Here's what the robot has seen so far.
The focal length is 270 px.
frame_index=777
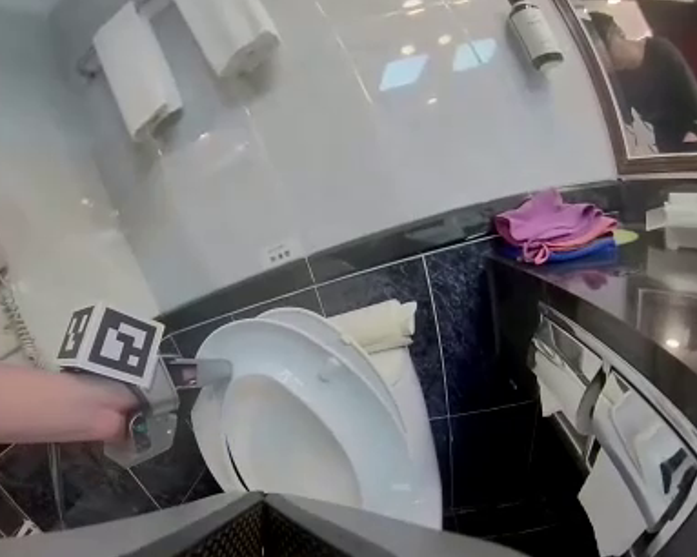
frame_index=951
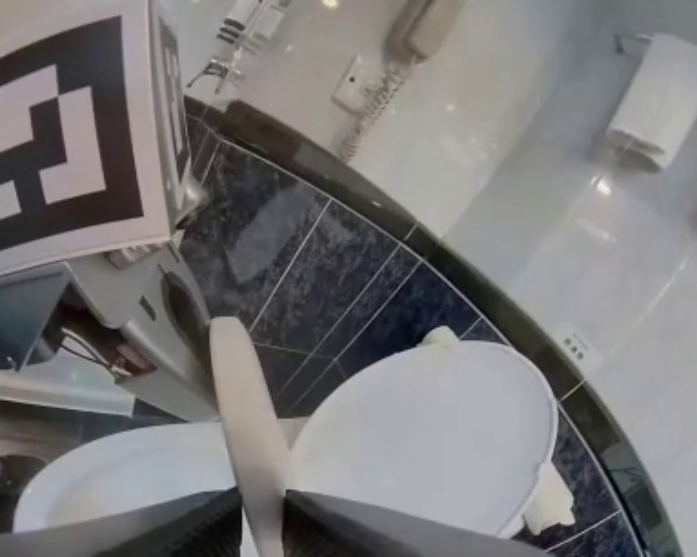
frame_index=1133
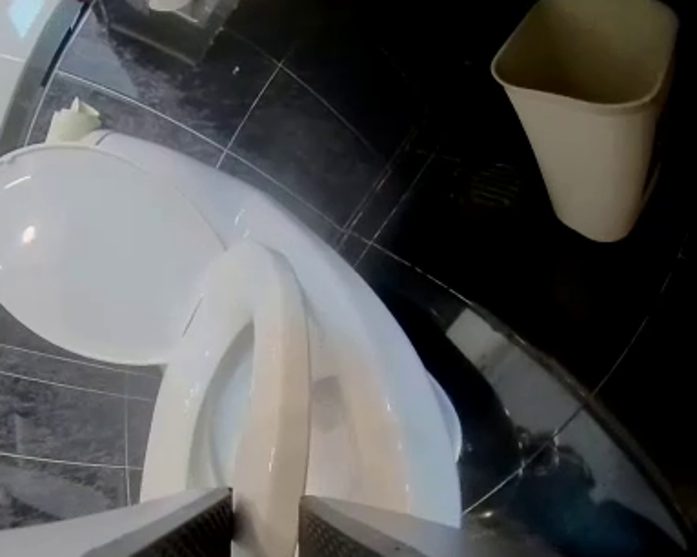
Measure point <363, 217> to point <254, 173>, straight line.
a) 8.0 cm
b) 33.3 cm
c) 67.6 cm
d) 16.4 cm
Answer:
b
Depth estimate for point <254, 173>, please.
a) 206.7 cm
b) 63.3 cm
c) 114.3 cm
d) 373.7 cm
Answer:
b
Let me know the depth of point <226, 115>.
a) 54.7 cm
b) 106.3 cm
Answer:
a
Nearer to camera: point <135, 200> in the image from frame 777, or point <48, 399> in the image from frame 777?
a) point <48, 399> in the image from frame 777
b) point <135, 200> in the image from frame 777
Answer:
a
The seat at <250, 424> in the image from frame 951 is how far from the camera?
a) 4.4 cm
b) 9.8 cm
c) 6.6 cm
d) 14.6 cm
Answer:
b
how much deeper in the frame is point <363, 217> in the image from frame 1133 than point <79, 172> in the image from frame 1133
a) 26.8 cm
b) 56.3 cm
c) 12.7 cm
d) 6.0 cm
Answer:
b
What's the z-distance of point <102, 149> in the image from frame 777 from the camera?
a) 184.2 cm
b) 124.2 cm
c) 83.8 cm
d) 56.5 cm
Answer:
d
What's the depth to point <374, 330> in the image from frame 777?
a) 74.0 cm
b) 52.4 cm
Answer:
b
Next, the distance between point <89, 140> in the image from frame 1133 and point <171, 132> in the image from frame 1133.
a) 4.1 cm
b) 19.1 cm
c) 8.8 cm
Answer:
b
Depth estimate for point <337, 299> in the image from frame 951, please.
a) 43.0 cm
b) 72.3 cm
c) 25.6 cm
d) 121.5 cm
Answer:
b
